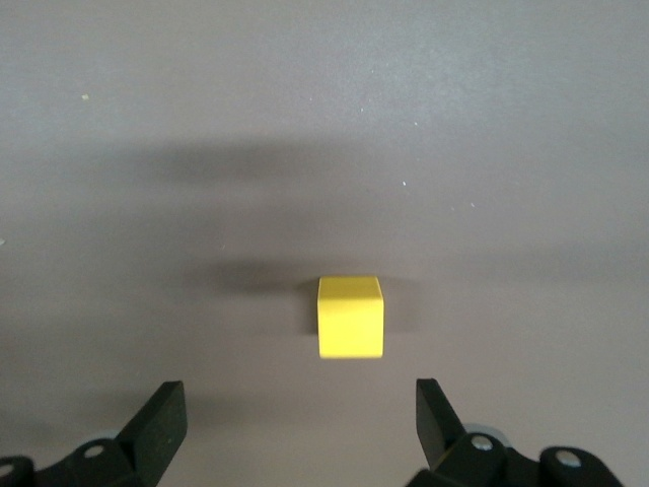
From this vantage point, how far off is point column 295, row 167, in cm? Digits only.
31.3
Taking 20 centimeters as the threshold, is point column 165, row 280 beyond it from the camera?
yes
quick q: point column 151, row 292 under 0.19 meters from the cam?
no
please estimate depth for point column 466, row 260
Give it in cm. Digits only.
33.2
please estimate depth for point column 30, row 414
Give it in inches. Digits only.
15.4
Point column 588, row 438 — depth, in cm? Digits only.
38.4
